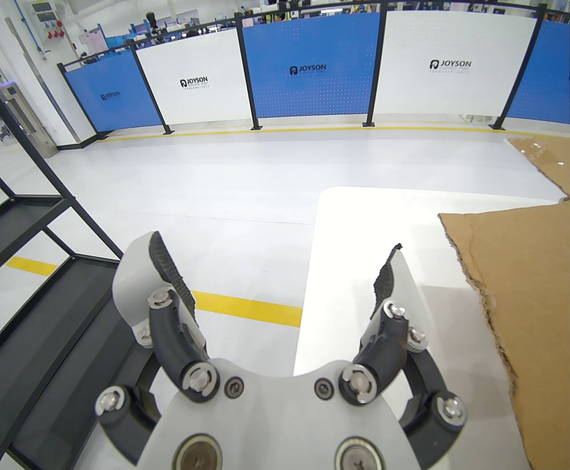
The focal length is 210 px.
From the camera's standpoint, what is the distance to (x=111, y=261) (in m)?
0.875

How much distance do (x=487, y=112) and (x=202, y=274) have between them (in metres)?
3.361

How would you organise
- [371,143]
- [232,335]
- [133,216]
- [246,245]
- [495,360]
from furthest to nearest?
1. [371,143]
2. [133,216]
3. [246,245]
4. [232,335]
5. [495,360]

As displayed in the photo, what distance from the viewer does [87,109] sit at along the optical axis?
9.982ft

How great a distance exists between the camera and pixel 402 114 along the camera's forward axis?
2392mm

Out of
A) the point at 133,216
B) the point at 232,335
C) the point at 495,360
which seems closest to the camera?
the point at 495,360

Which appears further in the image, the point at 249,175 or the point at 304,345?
the point at 249,175

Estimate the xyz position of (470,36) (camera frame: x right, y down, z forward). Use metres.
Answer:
(1.850, -1.943, 1.752)

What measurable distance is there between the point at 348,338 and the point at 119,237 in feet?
5.956

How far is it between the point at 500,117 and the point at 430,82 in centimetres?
93.1

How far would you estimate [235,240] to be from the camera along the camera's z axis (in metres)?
1.420

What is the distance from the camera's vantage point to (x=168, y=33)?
2283mm

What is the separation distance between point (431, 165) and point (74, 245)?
2.967m

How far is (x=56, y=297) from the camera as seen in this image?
2.571 ft

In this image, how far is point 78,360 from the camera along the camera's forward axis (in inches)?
34.19

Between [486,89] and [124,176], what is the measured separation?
13.028ft

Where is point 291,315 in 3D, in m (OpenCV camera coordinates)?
(0.072, 0.371, 1.056)

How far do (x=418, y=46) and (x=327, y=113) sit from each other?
1.056 m

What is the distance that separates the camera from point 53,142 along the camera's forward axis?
3127 mm

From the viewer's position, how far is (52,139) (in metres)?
3.099

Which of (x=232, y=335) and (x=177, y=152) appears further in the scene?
(x=177, y=152)

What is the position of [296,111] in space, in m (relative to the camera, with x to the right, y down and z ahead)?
(0.248, -1.584, 2.575)
